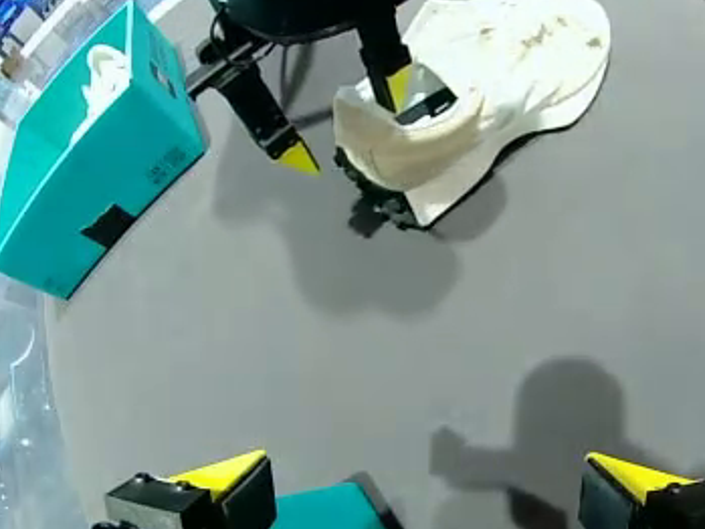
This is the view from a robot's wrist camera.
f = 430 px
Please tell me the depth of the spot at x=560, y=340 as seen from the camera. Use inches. About 10.3 in.
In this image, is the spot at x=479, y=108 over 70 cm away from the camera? no
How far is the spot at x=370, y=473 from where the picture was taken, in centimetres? The spot at x=370, y=473 sits about 28.0 cm away.
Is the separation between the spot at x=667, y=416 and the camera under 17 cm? no
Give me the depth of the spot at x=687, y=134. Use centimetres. Depth: 27.5 cm.
